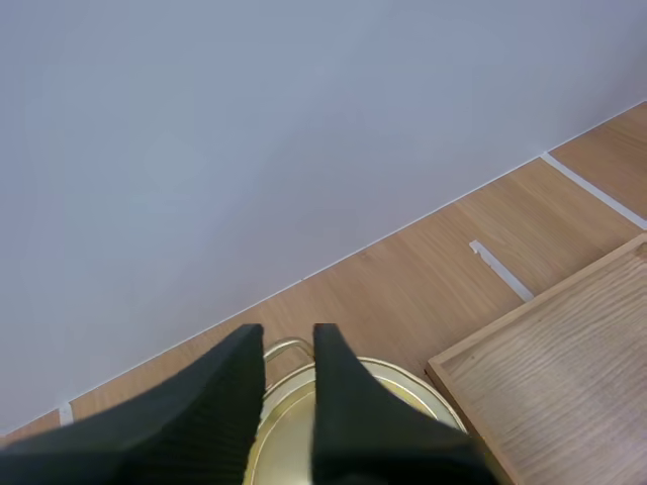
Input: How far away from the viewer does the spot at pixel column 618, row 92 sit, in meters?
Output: 0.483 m.
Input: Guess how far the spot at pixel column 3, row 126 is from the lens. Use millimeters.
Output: 188 mm.
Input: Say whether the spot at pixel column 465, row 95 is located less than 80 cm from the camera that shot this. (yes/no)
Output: Yes.
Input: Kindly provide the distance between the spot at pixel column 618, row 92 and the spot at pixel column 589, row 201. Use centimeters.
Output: 15.3 cm.
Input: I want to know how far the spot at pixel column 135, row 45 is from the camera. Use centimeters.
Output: 19.0 cm.
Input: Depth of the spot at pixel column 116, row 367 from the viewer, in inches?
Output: 15.2 in.
